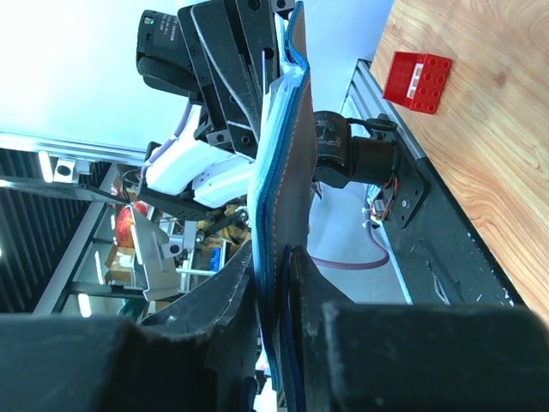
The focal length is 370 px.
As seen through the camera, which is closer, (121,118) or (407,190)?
(407,190)

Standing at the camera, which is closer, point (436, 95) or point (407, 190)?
point (436, 95)

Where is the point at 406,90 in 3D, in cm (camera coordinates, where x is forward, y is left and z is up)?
(46.0, -16.8, 14.7)

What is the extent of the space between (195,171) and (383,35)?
0.396m

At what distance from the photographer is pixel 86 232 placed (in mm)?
4756

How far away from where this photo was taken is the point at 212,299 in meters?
0.087

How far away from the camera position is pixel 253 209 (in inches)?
3.84

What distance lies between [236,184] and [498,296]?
374 millimetres

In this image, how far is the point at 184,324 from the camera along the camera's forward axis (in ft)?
0.228

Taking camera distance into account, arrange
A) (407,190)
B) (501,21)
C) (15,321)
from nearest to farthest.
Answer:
(15,321) → (501,21) → (407,190)

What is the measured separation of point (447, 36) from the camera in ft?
1.390

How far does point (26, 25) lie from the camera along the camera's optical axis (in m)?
0.658

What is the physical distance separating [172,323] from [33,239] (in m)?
4.747

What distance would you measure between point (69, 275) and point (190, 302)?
500.7cm

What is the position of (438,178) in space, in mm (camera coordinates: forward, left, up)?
(416, -190, 32)

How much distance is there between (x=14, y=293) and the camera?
378.5cm

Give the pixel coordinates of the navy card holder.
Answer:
(299,146)

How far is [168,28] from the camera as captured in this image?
0.310 m
